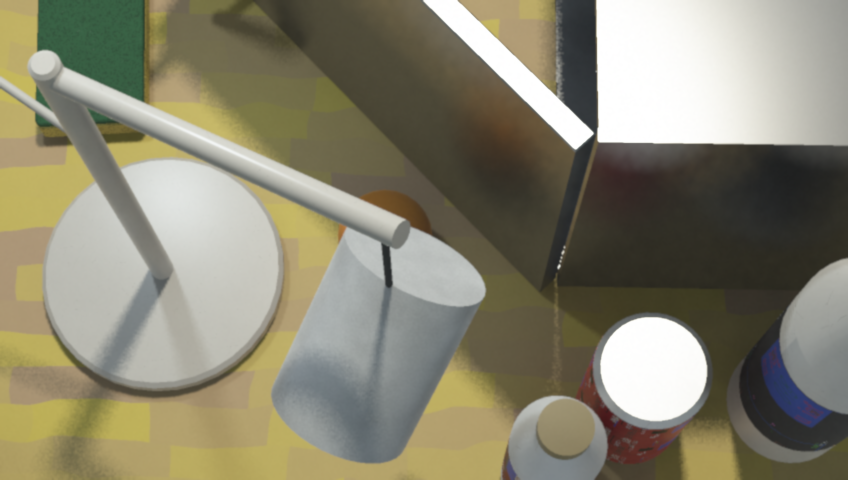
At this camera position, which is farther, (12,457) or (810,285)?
(12,457)

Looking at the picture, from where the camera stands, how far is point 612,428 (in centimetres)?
84.9

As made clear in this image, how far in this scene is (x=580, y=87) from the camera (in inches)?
39.40

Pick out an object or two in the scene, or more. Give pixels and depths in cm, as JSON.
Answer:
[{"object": "can", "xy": [646, 384], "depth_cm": 82.1}, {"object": "bottle", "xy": [555, 442], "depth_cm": 77.5}]

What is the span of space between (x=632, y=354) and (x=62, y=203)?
396 mm

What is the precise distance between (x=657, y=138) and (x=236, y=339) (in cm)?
33.4

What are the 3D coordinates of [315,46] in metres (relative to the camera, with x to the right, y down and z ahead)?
(-0.071, -0.126, 0.978)

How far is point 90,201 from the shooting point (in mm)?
970

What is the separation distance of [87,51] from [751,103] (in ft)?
1.53

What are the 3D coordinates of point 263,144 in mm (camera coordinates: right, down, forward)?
(-107, -64, 996)

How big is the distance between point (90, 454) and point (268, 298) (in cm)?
14.7

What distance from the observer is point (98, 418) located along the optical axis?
94.0 cm

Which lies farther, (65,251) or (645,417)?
(65,251)

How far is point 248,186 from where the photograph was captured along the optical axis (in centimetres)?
98.7

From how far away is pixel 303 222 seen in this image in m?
0.98

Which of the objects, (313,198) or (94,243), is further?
(94,243)

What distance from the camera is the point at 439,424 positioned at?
93.8 centimetres

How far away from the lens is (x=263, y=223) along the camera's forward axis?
964 mm
